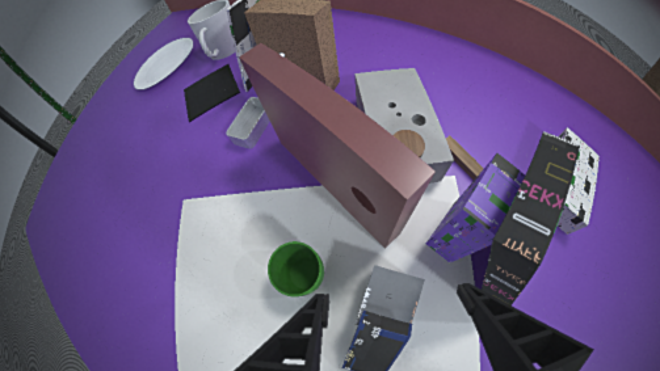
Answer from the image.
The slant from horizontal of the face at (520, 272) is 90 degrees.
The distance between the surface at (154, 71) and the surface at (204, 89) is 248 mm.
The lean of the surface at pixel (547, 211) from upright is 64 degrees.
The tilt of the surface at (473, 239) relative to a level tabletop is 90 degrees.
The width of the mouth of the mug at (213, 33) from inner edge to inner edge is 83 mm.
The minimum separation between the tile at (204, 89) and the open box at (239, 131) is 58 mm.
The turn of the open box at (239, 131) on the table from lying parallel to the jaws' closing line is 67 degrees.
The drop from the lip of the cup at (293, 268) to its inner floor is 52 mm.
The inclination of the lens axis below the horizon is 65 degrees.
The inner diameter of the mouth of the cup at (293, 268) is 49 mm.
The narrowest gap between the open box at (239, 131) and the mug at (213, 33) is 170 mm.
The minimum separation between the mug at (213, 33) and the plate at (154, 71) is 54 mm.
